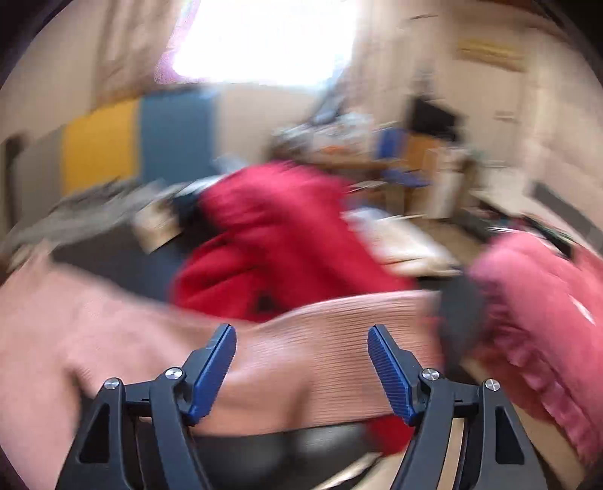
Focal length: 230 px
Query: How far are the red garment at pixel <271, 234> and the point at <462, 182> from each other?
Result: Just about 2543 millimetres.
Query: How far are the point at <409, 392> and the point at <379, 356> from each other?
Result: Just about 30 millimetres.
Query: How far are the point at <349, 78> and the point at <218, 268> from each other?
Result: Just about 1454 millimetres.
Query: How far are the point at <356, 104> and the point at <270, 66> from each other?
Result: Just about 587 millimetres.
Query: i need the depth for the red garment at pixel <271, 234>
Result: 276 millimetres.
